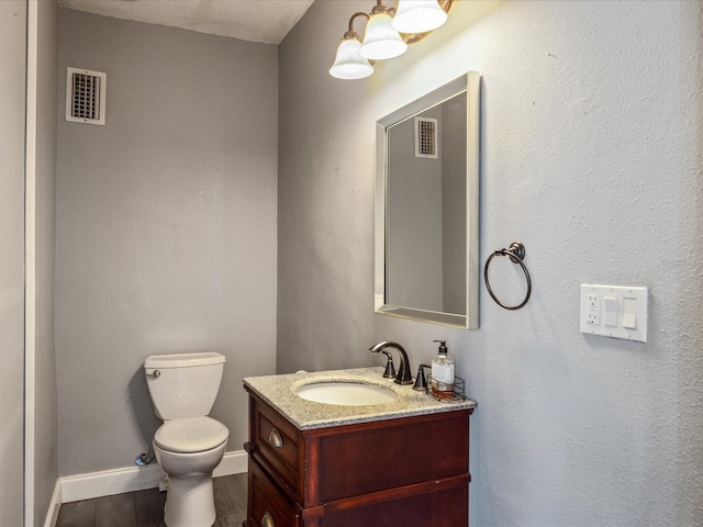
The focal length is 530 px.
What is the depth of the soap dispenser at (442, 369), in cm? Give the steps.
Opposite edges: (443, 340), (442, 398)
True size ≈ 16.6 cm
Size in pixels = √((443 - 442)² + (398 - 340)²) = 58 px
Depth = focal length · true size / size in pixels = 530 · 16.6 / 58 = 151.7 cm
